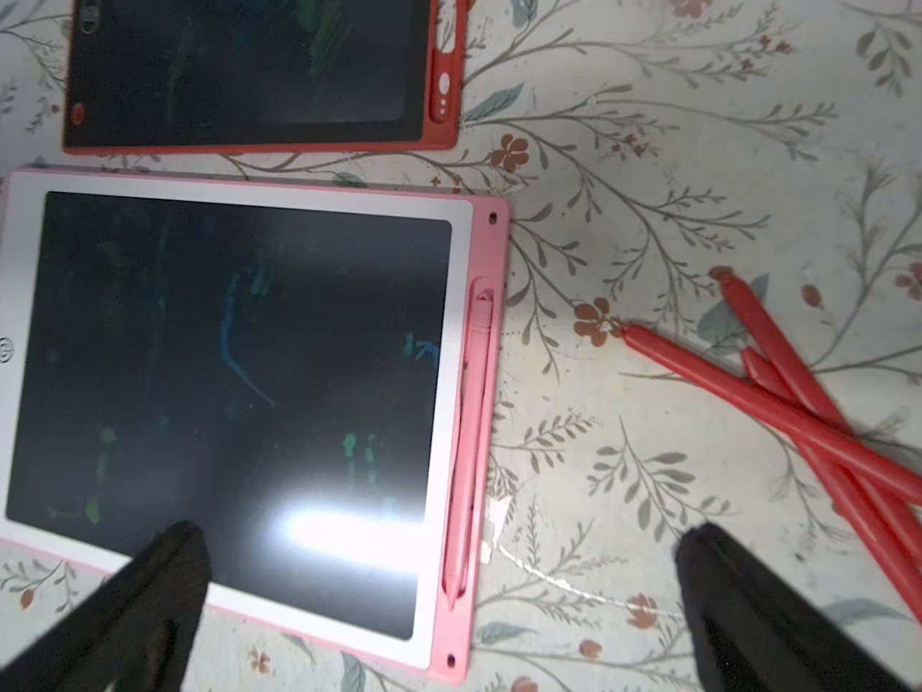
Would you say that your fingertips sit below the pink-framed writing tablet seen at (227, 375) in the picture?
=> Yes
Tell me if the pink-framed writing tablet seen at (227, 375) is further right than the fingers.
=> No
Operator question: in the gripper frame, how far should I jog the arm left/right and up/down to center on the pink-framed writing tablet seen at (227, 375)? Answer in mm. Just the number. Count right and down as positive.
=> [-108, 56]
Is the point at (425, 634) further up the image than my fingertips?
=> No
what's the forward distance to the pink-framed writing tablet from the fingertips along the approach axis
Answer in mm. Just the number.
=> 124
